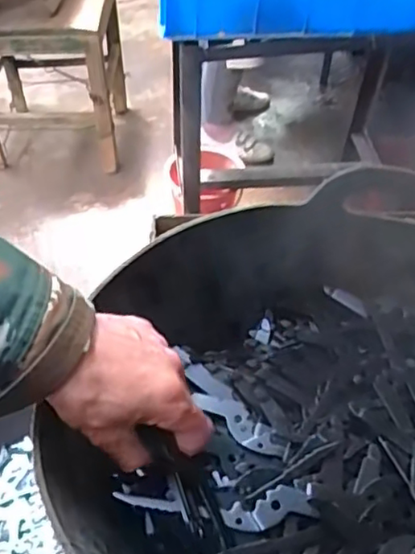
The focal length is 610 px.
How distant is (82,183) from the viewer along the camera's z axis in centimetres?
203.8

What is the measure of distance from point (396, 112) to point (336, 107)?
0.585 m

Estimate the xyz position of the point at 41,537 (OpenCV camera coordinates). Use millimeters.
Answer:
(-301, 472, 1085)

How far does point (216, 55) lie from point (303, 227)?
70.3 centimetres

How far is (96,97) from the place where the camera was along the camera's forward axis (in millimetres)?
1787

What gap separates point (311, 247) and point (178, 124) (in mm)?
794

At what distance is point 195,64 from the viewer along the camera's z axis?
3.802ft

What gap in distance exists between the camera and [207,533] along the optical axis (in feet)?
1.300

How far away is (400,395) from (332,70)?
2097 mm

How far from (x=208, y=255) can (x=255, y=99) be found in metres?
1.801

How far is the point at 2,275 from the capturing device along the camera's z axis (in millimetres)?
350

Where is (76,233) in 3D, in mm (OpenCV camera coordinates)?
(-417, -136, 1909)

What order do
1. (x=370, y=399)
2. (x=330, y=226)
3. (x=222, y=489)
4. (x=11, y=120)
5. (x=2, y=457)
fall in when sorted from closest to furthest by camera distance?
(x=222, y=489), (x=370, y=399), (x=330, y=226), (x=2, y=457), (x=11, y=120)

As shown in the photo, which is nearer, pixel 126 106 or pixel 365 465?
pixel 365 465

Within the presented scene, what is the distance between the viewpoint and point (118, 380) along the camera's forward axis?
1.211ft

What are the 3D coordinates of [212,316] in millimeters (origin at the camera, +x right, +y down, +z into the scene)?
(4, 38, 585)

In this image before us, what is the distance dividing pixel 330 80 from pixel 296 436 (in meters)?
2.153

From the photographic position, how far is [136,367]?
0.378m

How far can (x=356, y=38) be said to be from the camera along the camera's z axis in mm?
1156

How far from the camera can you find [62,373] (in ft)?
1.187

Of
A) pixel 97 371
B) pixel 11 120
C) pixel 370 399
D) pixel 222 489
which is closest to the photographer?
pixel 97 371

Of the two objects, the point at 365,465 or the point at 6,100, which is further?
the point at 6,100

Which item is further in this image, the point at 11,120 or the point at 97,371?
the point at 11,120
